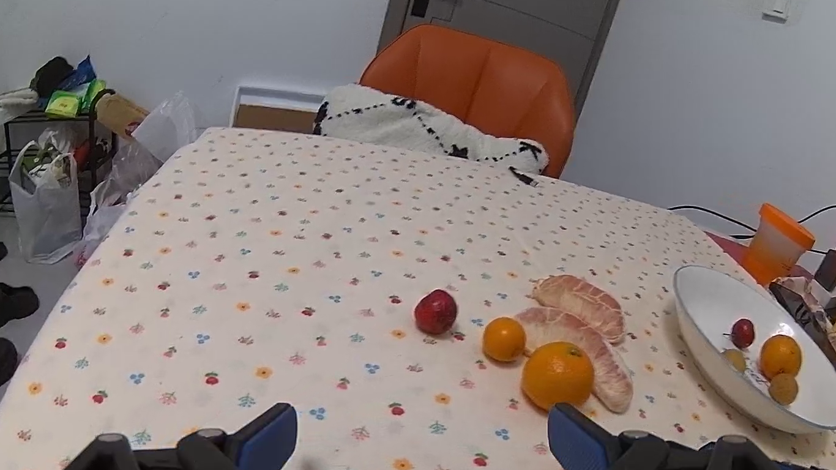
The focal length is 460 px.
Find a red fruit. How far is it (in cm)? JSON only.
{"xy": [434, 314], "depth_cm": 25.6}
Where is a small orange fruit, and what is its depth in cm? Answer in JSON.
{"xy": [781, 355], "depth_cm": 29.4}
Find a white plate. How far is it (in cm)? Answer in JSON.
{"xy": [712, 300], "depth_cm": 37.2}
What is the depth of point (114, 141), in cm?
137.0
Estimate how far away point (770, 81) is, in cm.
85.9
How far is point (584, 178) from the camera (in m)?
1.739
